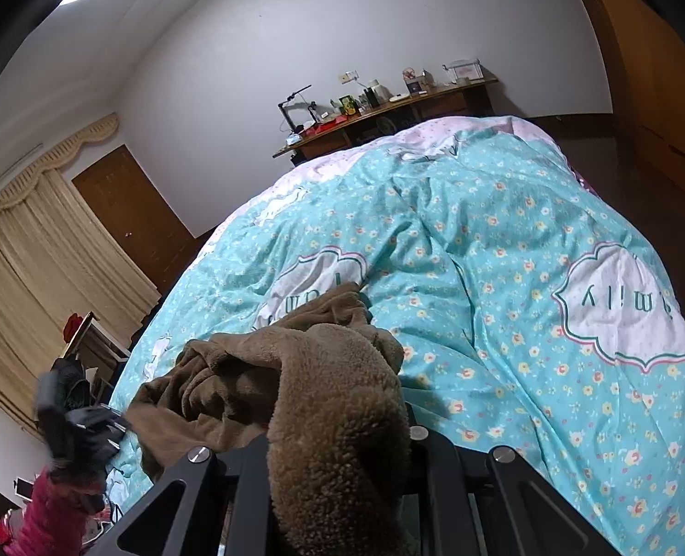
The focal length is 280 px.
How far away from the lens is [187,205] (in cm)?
338.5

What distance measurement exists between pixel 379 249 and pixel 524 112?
8.795ft

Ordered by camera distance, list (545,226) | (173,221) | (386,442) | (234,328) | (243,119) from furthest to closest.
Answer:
(173,221) > (243,119) > (234,328) > (545,226) > (386,442)

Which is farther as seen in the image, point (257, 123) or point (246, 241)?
point (257, 123)

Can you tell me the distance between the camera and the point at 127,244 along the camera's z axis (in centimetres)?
275.9

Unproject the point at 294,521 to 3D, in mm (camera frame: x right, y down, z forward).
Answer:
(-12, 55, 46)

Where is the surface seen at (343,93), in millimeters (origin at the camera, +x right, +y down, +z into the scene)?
(-2, -1732, 2245)

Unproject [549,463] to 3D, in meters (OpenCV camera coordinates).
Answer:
(0.182, 0.157, 0.158)

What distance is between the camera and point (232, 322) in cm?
54.9

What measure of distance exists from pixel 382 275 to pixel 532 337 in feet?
0.764

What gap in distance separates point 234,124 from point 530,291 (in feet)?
10.333

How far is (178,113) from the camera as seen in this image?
8.180 ft

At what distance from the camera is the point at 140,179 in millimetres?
2985

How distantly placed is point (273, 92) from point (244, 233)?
2230 mm

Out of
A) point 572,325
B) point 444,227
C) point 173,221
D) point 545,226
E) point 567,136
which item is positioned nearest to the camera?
point 572,325

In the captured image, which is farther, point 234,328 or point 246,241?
point 246,241

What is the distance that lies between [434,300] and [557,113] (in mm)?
2896

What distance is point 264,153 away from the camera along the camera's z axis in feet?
9.112

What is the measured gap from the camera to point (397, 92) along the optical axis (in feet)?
7.020

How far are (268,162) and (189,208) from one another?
1429 mm

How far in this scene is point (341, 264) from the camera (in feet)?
1.458

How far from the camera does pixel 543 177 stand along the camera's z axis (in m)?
0.375
